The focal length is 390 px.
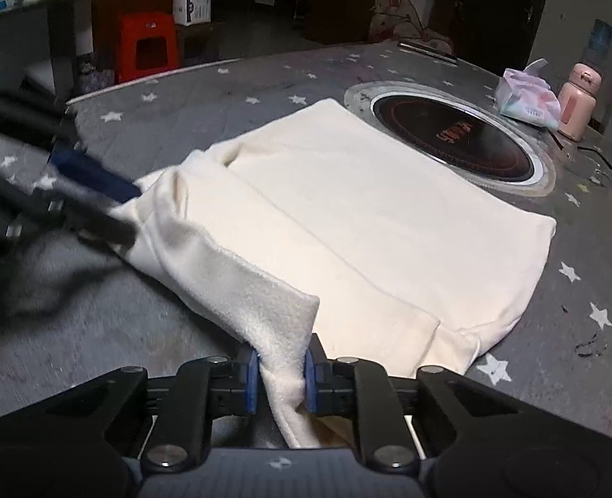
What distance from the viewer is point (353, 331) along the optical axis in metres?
0.186

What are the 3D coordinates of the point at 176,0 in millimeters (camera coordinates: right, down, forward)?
(-726, -1440, 1810)

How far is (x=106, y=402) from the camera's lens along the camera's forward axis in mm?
66

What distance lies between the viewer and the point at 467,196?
334 millimetres

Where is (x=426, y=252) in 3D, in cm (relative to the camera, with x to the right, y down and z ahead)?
(8.5, 0.2, 26.5)

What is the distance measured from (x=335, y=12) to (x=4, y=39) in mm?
3137

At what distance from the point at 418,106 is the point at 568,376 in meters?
0.445

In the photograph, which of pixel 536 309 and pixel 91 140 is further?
pixel 91 140

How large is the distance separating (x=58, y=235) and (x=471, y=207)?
0.333m

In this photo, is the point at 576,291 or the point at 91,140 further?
the point at 91,140

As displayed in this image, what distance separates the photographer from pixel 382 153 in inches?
14.32

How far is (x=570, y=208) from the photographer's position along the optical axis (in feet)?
1.282

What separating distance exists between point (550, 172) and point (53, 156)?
56.3 cm

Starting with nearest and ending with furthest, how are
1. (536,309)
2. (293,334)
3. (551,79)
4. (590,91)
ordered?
(293,334)
(536,309)
(590,91)
(551,79)

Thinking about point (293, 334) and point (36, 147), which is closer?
point (293, 334)

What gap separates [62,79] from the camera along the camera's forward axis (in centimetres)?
151.5

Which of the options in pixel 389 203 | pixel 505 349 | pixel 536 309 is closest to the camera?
pixel 505 349

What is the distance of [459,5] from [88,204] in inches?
187.08

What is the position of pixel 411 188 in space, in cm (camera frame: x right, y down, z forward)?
(9.2, -5.3, 32.7)

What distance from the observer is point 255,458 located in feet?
0.181

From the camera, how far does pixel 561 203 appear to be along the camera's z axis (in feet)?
1.290

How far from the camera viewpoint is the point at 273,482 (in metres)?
0.050

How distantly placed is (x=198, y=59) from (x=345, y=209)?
7.383ft
